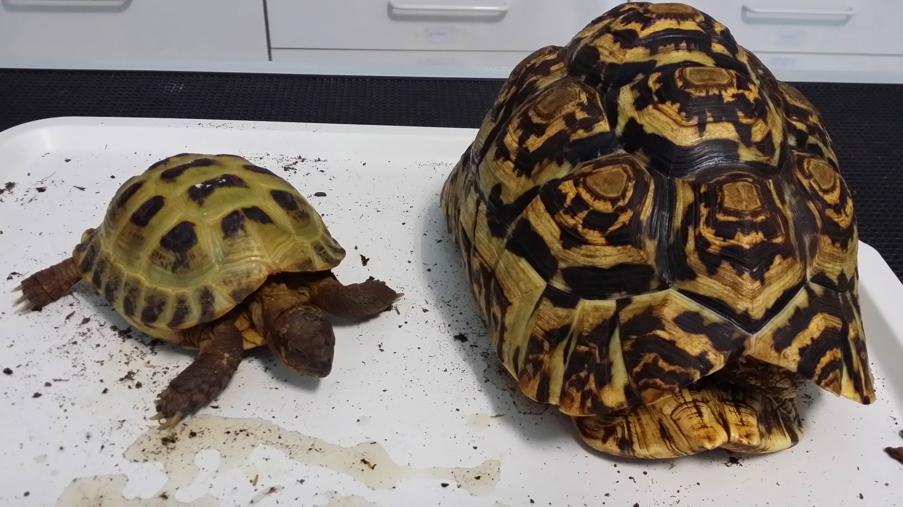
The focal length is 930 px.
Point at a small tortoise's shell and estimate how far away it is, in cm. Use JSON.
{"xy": [200, 240], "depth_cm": 49.6}
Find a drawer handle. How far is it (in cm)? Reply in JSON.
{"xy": [801, 12], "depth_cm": 96.9}
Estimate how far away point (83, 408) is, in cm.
48.5
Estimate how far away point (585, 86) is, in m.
0.485
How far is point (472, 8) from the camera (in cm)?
92.5
